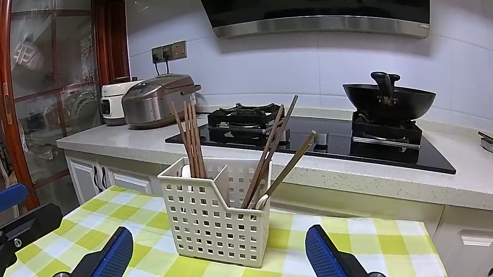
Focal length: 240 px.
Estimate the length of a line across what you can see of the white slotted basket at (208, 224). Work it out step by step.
Actual size ~ 16.1 cm
Edge pixels: (211, 259), (215, 158)
Apparent size = sqrt((215 - 211)**2 + (259 - 158)**2) = 101 px
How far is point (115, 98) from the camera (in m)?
1.10
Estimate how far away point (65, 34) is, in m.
1.10
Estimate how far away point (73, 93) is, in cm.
125.9
